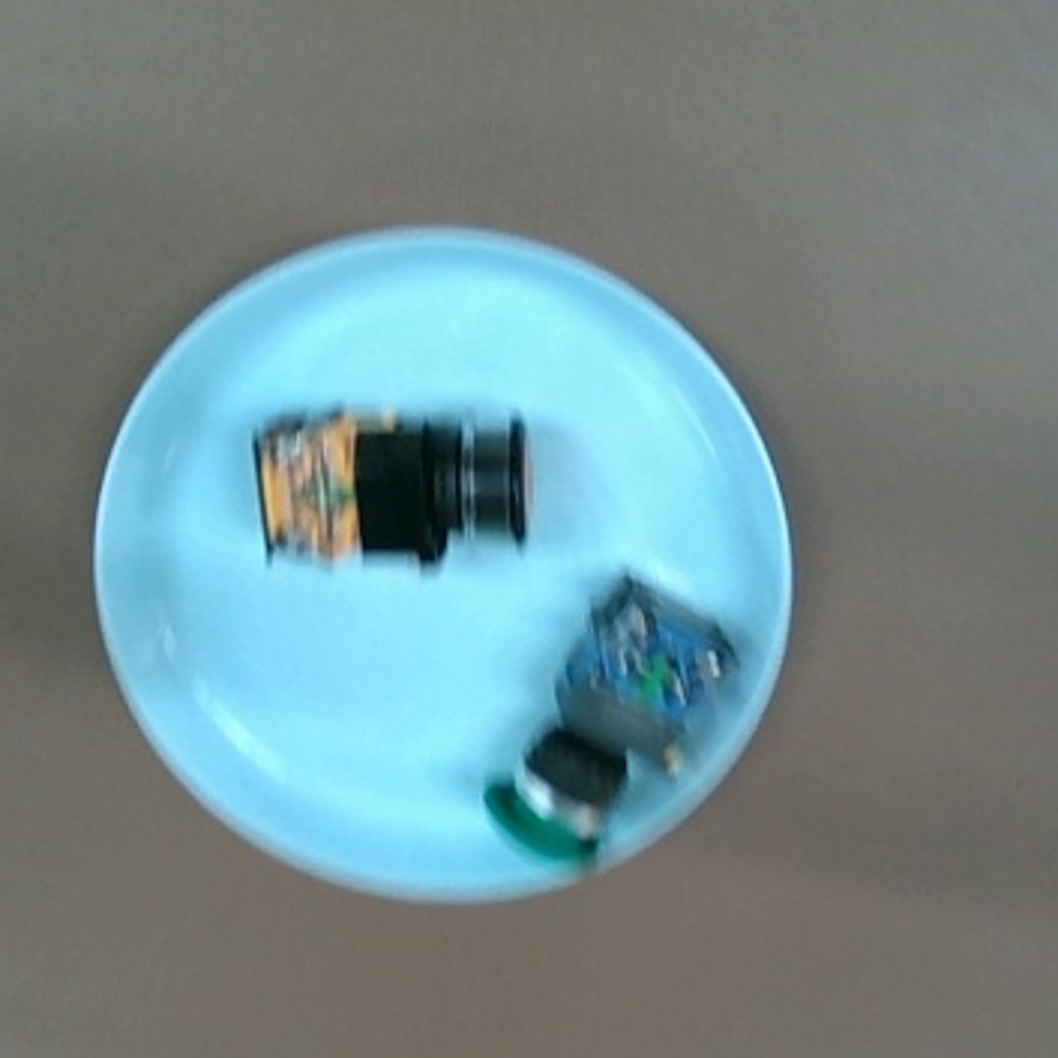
Ignore everything else; how wide is the pale blue round plate, in centimetres? Say it as you would aloud.
Answer:
Nineteen centimetres
Can you see whether the pale blue round plate or the tiny black orange-capped switch is farther from the camera?
Answer:
The pale blue round plate
The pale blue round plate located at (x=220, y=693) from the tiny black orange-capped switch located at (x=391, y=490), distance, in centimetres? Say it as you would aloud.
Answer:
Nine centimetres
